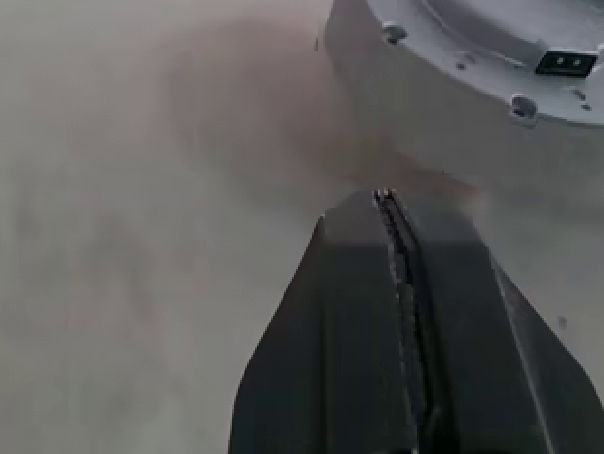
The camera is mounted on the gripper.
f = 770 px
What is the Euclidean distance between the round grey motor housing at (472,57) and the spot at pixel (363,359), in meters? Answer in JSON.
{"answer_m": 0.124}
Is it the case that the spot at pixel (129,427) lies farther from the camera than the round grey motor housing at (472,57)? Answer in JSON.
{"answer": false}
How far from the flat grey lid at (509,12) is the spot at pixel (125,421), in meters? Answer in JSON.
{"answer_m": 0.123}
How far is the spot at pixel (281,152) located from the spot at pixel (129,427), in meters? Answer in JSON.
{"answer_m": 0.092}
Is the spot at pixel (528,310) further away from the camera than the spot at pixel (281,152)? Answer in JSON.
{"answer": false}
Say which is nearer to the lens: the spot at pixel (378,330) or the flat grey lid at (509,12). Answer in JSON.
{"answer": "spot at pixel (378,330)"}
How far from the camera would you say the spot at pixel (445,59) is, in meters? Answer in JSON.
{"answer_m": 0.168}
